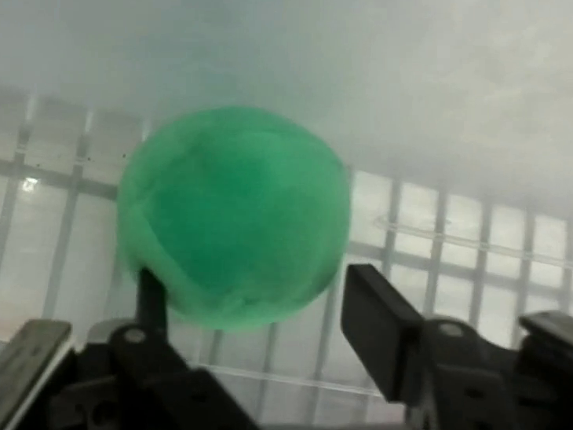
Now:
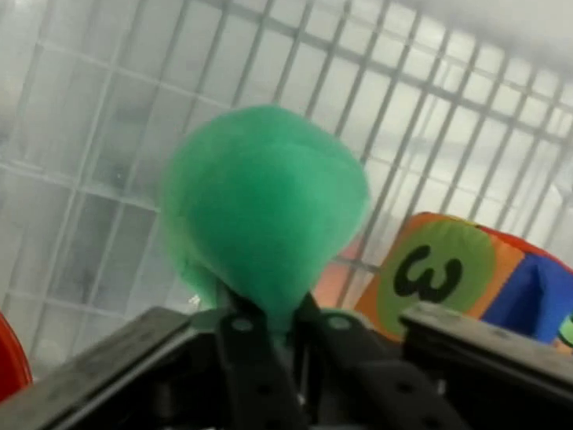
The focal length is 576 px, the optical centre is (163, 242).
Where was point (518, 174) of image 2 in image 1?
out of view
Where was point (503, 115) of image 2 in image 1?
out of view
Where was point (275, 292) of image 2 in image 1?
moved
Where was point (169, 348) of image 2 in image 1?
on the gripper
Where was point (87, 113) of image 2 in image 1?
hidden
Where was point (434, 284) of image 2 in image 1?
out of view
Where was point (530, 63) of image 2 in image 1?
out of view
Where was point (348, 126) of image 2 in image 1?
hidden
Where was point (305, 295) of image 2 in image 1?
on the gripper
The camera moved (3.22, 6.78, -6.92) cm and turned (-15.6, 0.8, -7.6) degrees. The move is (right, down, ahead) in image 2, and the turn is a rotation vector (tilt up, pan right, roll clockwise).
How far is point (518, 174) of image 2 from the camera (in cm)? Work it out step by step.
Same point in image 1: out of view, so can't triangulate
Depth by eye: about 32.9 cm
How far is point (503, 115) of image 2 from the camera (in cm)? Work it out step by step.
Same point in image 1: out of view, so can't triangulate
Depth by eye: about 31.8 cm
